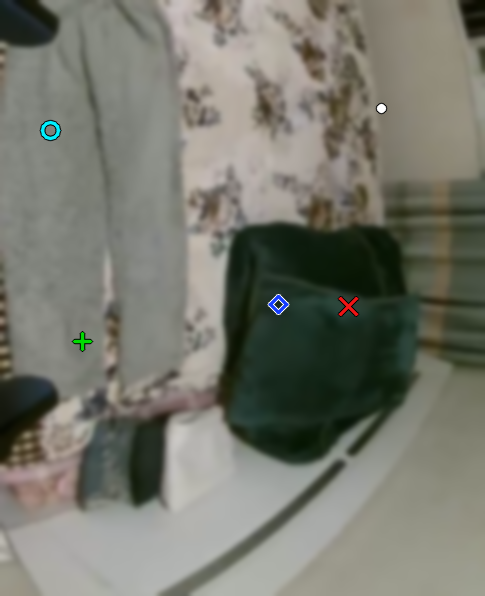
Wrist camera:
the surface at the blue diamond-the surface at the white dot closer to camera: The surface at the blue diamond
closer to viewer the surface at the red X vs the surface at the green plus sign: The surface at the green plus sign
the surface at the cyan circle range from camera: 0.622 m
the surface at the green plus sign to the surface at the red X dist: 0.709 m
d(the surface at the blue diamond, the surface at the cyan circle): 0.676 m
